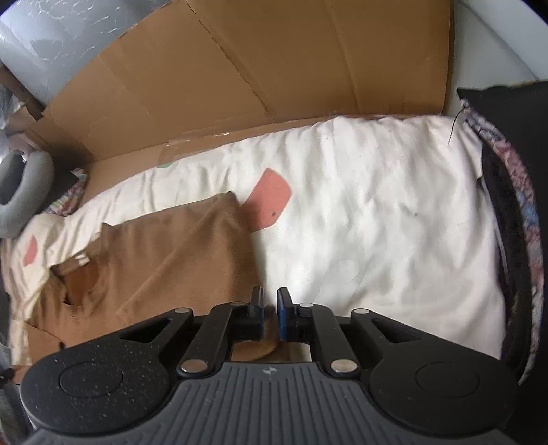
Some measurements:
- Where along the depth axis is point column 133, row 40, counting from the camera, in centimetres? Answer in JSON.
- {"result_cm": 23.5}
- How far back from the lens is point column 374, row 299, in centimetres? Answer in JSON.
- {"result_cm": 18.9}
- How far away does the cardboard at column 260, row 68 sit from the point where this was shot, in centimetres? Answer in JSON.
- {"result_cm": 25.4}
- distance from camera to point column 219, row 206, in centimetres? Answer in JSON.
- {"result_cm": 26.2}
